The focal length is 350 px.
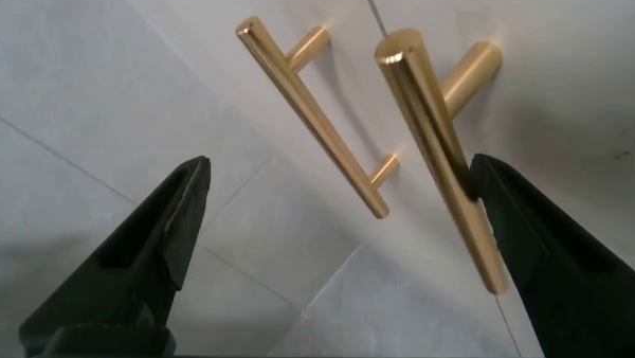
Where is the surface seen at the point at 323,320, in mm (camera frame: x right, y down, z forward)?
(14, 330, 818)

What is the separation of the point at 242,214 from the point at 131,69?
30.2cm

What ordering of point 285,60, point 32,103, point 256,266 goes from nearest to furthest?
point 285,60 < point 32,103 < point 256,266

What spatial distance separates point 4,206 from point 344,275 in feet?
2.132

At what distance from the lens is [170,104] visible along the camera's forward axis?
1.596 feet

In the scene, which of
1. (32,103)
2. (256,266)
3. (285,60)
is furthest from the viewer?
(256,266)

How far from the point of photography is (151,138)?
1.623 ft

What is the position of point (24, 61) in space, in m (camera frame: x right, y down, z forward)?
(-0.330, -0.132, 0.388)

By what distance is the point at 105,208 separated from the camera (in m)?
0.511

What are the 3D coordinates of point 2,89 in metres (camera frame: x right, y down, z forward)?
(-0.355, -0.101, 0.388)

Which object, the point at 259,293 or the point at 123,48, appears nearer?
the point at 123,48

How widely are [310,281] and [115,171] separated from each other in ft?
1.601

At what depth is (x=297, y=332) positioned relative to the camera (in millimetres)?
836

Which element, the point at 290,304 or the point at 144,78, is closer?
the point at 144,78

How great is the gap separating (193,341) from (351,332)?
33.3 centimetres

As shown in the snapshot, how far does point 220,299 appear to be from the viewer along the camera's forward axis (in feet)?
2.289

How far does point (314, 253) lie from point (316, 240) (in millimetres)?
34

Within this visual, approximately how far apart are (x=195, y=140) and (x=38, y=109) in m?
0.190

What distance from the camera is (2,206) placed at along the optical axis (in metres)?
0.450

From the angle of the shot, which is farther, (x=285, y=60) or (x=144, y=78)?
(x=144, y=78)

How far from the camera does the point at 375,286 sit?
0.797m

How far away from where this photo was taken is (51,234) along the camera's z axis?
49.3 cm

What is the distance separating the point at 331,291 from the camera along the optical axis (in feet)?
2.772
